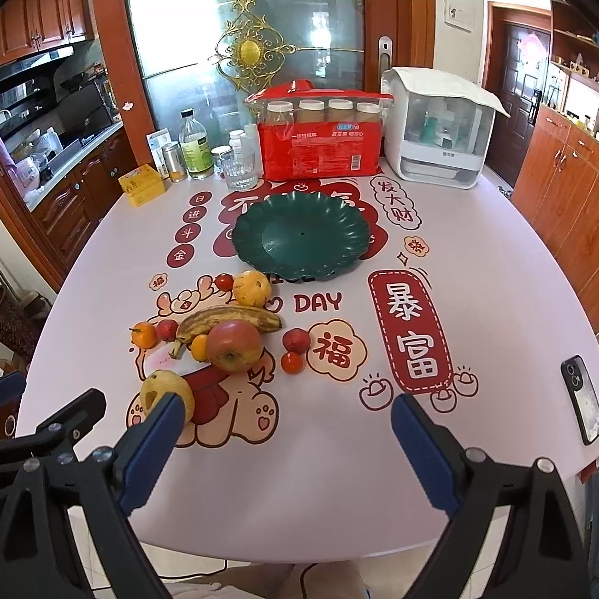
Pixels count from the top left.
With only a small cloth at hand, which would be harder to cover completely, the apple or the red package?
The red package
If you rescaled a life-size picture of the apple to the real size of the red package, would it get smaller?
No
